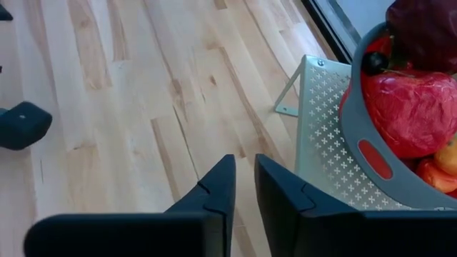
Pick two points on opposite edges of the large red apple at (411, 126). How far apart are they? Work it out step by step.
Real span ≈ 7.6 cm
Endpoints: (407, 69), (414, 158)
Span in the image = √((414 − 407)² + (158 − 69)²) = 89 px
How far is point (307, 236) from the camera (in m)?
0.054
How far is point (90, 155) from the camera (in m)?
0.352
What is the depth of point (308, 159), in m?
0.256
